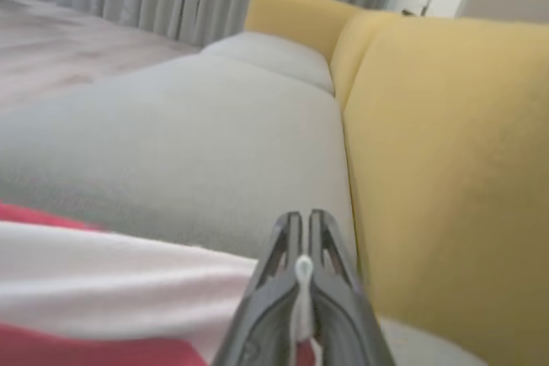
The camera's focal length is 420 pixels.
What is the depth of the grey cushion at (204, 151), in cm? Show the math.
Actual size ≈ 53.7 cm
Edges: (8, 115), (348, 178)
Size in pixels = sqrt((348 - 8)^2 + (178 - 115)^2) = 346 px
Depth = focal length * actual size / size in pixels = 420 * 53.7 / 346 = 65.2 cm
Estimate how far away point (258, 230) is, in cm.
51.4
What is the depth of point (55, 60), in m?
2.019
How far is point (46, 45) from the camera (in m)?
2.178
